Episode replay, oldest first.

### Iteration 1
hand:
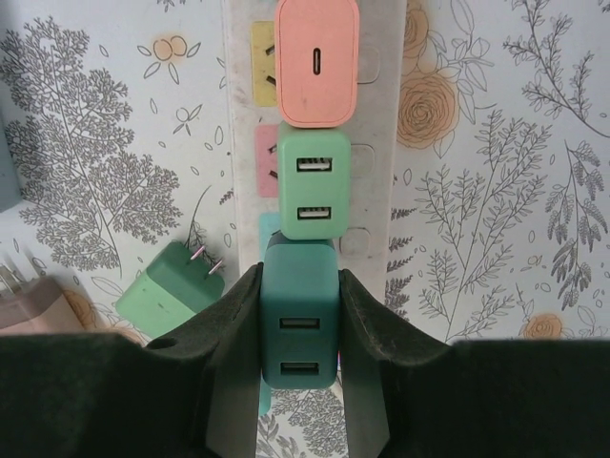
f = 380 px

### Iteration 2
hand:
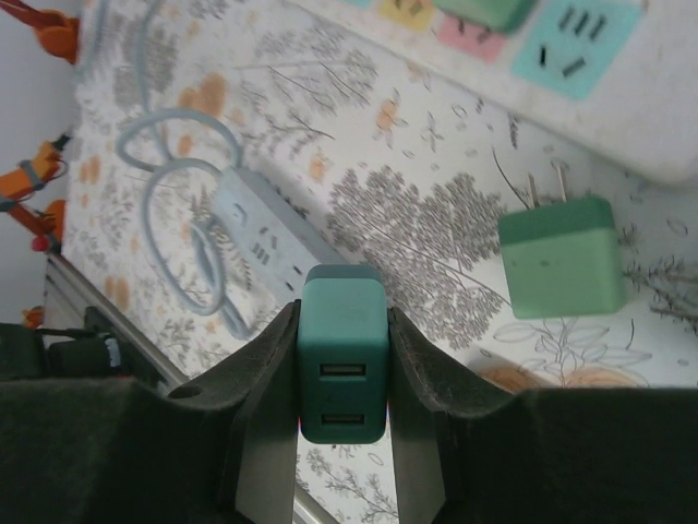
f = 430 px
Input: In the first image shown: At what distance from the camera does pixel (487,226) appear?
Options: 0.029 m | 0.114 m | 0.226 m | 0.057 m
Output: 0.226 m
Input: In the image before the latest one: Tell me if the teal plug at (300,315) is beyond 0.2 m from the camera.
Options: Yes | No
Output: No
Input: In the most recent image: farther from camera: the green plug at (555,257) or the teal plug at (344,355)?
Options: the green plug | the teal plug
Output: the green plug
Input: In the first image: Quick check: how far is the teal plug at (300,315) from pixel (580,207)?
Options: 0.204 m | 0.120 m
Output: 0.204 m
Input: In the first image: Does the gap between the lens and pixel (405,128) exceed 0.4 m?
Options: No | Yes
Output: No
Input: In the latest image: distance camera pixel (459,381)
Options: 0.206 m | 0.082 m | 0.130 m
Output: 0.082 m
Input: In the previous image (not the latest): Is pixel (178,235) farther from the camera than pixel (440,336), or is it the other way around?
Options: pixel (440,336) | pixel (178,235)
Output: pixel (440,336)
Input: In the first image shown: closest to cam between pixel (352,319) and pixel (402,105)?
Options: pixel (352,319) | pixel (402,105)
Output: pixel (352,319)
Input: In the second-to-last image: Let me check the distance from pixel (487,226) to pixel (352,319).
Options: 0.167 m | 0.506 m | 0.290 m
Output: 0.167 m
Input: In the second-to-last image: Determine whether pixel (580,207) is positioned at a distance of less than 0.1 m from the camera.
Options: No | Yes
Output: No
